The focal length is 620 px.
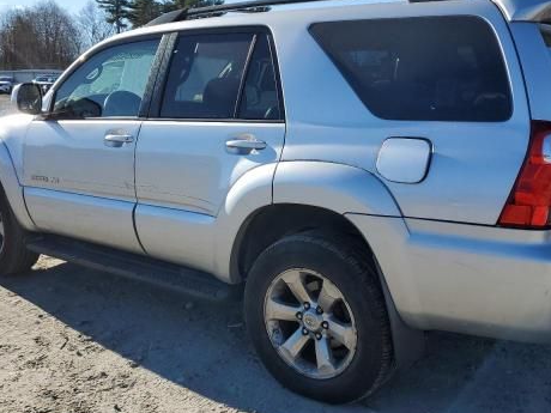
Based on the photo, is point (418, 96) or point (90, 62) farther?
point (90, 62)

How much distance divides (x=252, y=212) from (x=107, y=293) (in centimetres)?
196

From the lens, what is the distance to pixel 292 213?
3.23 metres

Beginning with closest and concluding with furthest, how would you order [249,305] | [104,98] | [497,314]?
[497,314] → [249,305] → [104,98]

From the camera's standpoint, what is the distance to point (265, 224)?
3.36 meters

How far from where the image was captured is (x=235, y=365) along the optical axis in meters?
3.52

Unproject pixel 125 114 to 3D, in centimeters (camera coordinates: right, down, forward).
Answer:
(-95, -58, 394)

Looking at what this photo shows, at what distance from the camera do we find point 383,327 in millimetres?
2820

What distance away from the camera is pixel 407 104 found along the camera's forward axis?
2750 mm

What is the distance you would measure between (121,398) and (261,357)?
73 centimetres

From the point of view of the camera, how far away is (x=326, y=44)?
305 centimetres

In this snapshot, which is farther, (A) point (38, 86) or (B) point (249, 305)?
(A) point (38, 86)

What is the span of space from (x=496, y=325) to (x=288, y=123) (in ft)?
4.39

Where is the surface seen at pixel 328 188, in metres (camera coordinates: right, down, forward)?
(0.24, -0.08, 2.82)

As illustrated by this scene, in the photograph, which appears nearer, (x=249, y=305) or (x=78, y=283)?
(x=249, y=305)

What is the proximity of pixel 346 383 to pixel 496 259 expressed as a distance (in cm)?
96

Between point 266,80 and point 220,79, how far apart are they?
0.35 m

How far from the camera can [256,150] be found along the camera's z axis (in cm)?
316

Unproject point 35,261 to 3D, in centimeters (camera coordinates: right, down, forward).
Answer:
(-188, 43, 492)

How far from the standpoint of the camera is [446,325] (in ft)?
8.98

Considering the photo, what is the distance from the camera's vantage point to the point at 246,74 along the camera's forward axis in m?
3.37

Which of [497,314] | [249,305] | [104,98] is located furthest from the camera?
[104,98]

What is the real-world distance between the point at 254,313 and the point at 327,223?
611mm
